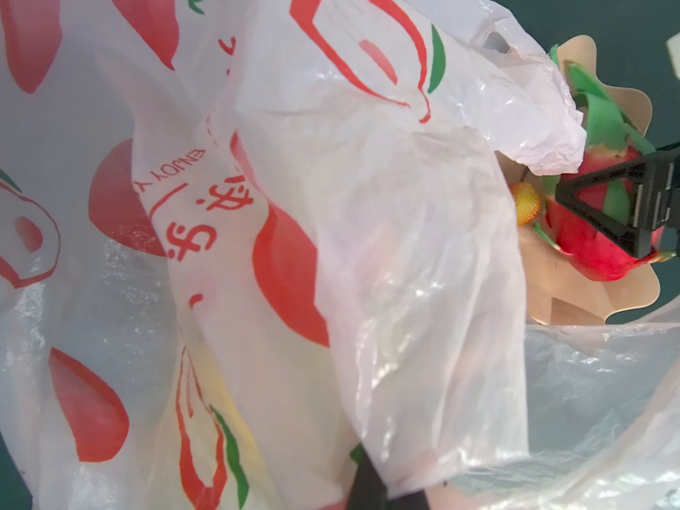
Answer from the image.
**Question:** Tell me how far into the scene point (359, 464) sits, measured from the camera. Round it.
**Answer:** 8 centimetres

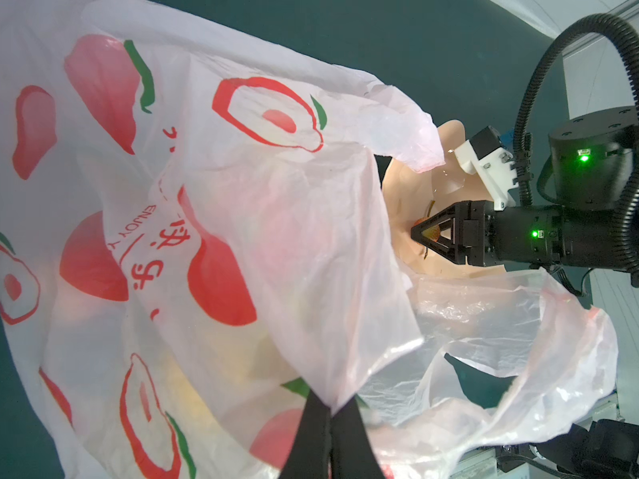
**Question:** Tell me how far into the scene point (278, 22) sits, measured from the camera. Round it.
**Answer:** 32 centimetres

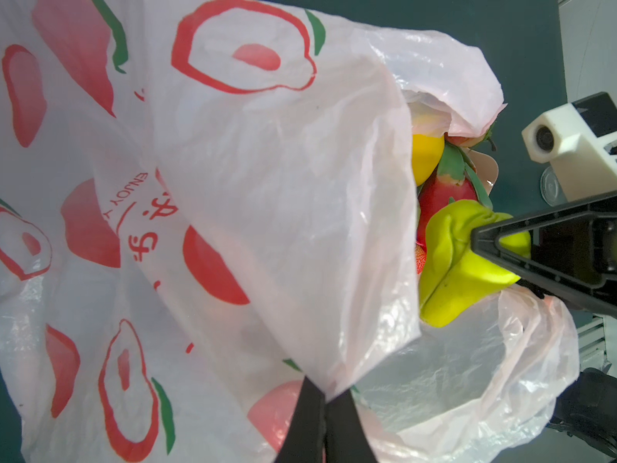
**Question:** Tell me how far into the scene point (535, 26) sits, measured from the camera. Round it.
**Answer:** 52 centimetres

